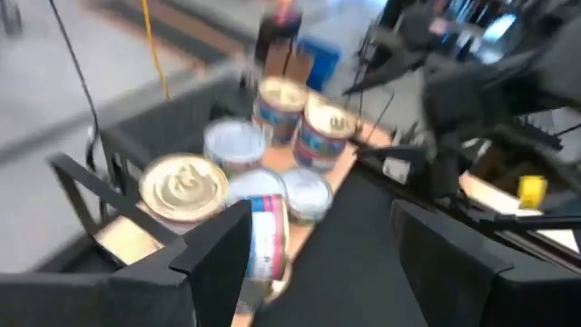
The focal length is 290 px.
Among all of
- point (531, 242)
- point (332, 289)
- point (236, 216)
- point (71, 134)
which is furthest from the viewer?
point (71, 134)

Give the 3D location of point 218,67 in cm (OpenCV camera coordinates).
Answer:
(-58.2, -77.1, 229.8)

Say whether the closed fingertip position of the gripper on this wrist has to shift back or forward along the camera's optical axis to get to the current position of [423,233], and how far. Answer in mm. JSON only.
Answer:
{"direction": "back", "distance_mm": 27}

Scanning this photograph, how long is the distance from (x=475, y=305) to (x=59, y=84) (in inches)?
88.56

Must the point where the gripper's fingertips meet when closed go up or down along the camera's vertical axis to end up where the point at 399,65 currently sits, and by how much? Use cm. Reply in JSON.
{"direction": "up", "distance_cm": 12.2}

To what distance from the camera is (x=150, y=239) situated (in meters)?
0.34

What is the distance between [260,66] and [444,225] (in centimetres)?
252.4

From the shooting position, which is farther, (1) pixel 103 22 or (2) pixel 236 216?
(1) pixel 103 22

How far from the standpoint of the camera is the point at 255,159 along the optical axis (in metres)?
0.39

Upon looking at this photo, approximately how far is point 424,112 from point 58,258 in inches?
16.79

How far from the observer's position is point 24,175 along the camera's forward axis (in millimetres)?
1269

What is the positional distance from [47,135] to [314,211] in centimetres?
164.7

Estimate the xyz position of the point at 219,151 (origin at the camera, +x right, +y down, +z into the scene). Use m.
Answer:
(-0.096, -0.020, 0.384)

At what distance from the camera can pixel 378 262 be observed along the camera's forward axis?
457 mm

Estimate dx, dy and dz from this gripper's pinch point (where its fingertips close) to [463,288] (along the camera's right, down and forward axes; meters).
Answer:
(0.029, 0.009, -0.042)

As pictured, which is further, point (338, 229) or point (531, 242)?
point (531, 242)

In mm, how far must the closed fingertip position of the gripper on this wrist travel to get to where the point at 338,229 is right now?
388

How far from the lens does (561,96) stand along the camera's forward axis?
21.3cm

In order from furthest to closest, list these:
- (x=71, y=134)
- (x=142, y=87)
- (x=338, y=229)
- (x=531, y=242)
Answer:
(x=142, y=87) → (x=71, y=134) → (x=531, y=242) → (x=338, y=229)

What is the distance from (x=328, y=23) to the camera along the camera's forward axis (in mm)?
3685

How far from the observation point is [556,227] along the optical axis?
0.51 metres

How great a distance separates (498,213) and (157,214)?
0.61 meters

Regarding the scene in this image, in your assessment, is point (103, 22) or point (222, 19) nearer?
point (103, 22)

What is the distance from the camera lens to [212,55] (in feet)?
7.87

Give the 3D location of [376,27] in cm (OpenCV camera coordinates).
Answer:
(24.7, -41.0, 86.6)

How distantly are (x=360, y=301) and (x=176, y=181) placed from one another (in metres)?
0.29

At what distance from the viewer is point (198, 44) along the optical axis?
8.142 feet
